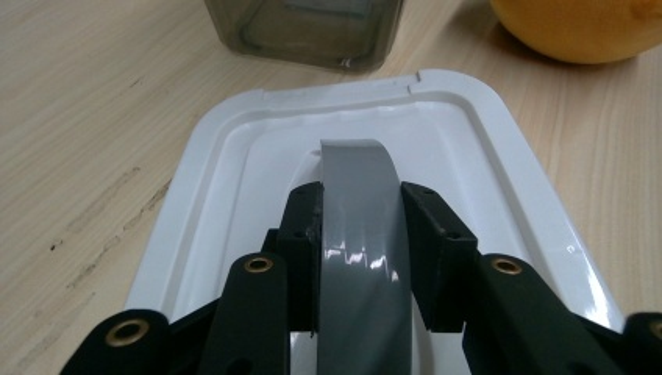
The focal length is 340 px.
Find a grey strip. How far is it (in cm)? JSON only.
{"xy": [364, 341], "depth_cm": 8.2}
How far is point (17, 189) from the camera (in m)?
0.18
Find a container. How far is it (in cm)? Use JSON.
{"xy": [334, 35], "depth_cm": 21.2}
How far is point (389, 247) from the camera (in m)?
0.09
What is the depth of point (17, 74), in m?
0.24
